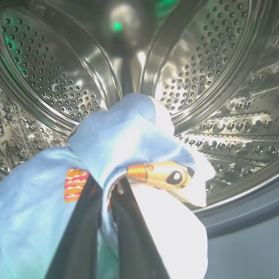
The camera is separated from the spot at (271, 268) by 14 centimetres.
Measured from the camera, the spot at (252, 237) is 16 centimetres away.
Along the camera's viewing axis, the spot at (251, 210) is 17 centimetres out.
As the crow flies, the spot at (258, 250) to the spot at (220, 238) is 3 centimetres.
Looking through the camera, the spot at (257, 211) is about 17 centimetres away.
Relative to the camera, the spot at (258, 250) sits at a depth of 15 centimetres.
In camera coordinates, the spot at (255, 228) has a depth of 16 centimetres.
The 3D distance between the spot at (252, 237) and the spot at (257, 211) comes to 2 centimetres.
